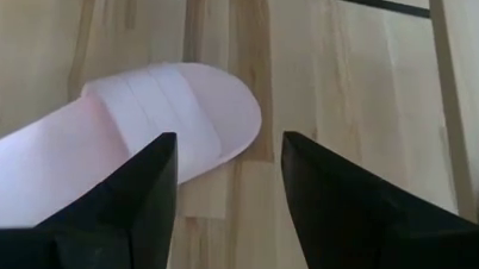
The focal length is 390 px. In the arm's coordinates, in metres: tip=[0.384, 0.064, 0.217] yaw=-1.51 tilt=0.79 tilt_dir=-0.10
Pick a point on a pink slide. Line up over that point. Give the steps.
Pink slide: pixel (17, 181)
Going straight down, the gripper lands at: (166, 215)
Offset right in the picture ≈ -0.111 m
Offset up in the picture ≈ 0.019 m
Picture right, in the arm's axes = (cos(yaw), sin(yaw)) = (cos(-1.51), sin(-1.51)) = (0.061, -0.998)
Picture up, in the arm's axes = (-sin(yaw), cos(yaw)) = (0.998, 0.061)
Move = offset right · picture right + offset up · picture up = -0.111 · (0.061, -0.998) + 0.019 · (0.998, 0.061) = (0.012, 0.112) m
Goal = tip + move = (0.384, 0.064) + (0.012, 0.112) = (0.396, 0.176) m
Length of the move = √(0.012² + 0.112²) = 0.113 m
Lined up before the move (within 0.02 m)? 0.113 ≥ 0.02, so no
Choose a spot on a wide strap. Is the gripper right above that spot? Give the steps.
Wide strap: pixel (147, 97)
Going straight down, the gripper lands at: (166, 215)
Offset right in the picture ≈ -0.022 m
Offset up in the picture ≈ 0.078 m
Picture right, in the arm's axes = (cos(yaw), sin(yaw)) = (cos(-1.51), sin(-1.51)) = (0.061, -0.998)
Picture up, in the arm's axes = (-sin(yaw), cos(yaw)) = (0.998, 0.061)
Move = offset right · picture right + offset up · picture up = -0.022 · (0.061, -0.998) + 0.078 · (0.998, 0.061) = (0.077, 0.027) m
Goal = tip + move = (0.384, 0.064) + (0.077, 0.027) = (0.461, 0.091) m
Length of the move = √(0.077² + 0.027²) = 0.082 m
Lined up (within 0.02 m)? 0.082 ≥ 0.02, so no
